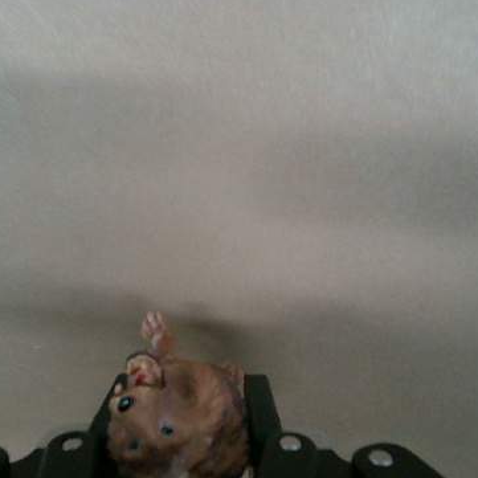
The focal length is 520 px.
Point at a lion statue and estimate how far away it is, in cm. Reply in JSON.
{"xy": [175, 438], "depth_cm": 11.2}
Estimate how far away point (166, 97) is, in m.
0.167
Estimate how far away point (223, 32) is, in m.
0.161
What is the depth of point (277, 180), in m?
0.173
